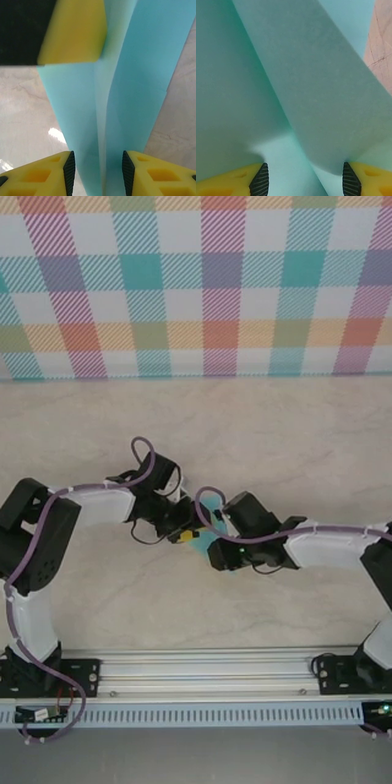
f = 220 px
Relative to the gripper's current aim, how far over and up or down is the paper @ (x=210, y=67)?
A. left: 2.7 centimeters and up: 5.1 centimeters
B. right: 2.7 centimeters and up: 5.1 centimeters
C. left: 2.7 centimeters and down: 5.1 centimeters
D. right: 2.7 centimeters and down: 5.1 centimeters
A
Need depth of the paper @ (x=210, y=67) from the camera.
A. 10.9 centimeters
B. 3.4 centimeters
C. 6.1 centimeters
D. 1.9 centimeters
C
